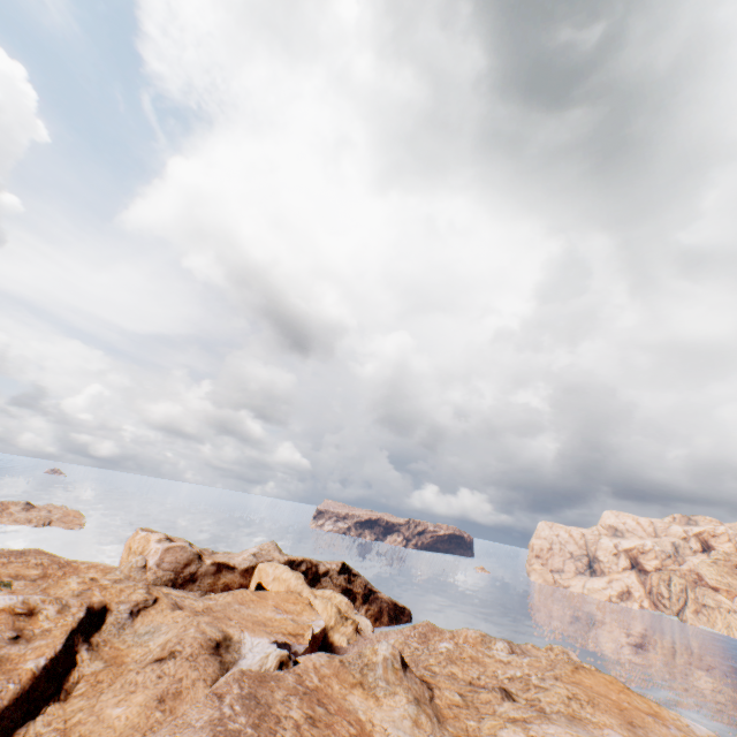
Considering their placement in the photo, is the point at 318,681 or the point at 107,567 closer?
the point at 318,681

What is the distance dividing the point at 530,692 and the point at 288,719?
19734 millimetres

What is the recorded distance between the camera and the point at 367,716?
21219mm

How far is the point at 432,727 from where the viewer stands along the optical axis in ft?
72.2

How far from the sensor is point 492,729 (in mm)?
22531

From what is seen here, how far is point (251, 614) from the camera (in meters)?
39.2

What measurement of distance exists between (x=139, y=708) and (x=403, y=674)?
1574cm

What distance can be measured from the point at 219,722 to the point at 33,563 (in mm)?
46006

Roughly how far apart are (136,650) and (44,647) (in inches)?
231

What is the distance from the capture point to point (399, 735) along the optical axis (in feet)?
66.2

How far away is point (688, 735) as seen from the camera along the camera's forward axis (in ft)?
84.0

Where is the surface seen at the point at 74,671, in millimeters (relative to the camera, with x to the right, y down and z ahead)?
(-17753, 18309, 22234)

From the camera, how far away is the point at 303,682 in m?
22.1

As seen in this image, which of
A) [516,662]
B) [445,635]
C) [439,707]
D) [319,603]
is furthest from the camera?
[319,603]

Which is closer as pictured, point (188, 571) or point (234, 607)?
point (234, 607)

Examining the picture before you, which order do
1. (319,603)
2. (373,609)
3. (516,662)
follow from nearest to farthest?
(516,662) → (319,603) → (373,609)

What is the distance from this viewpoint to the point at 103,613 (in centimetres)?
2883

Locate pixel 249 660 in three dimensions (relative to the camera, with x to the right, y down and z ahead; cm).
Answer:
(-778, 1906, 2406)

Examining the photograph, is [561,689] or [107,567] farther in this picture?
[107,567]

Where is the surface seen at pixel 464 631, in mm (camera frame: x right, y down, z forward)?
(12378, 33873, 47438)

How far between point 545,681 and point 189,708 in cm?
2569

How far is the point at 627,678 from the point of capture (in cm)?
6712

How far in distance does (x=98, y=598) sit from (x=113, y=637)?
153 inches
